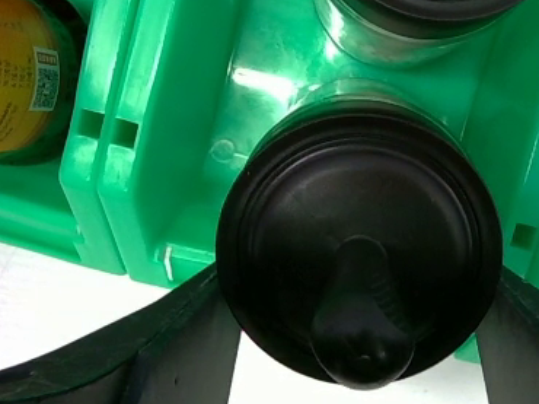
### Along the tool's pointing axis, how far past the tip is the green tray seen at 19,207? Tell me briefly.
Roughly 3.5 cm ahead of the tips.

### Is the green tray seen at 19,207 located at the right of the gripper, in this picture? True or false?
false

